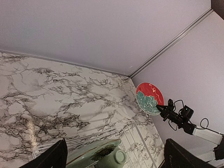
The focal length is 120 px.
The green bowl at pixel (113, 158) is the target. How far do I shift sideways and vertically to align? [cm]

0.3 centimeters left / 27.4 centimeters down.

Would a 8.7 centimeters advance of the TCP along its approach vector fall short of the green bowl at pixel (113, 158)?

Yep.

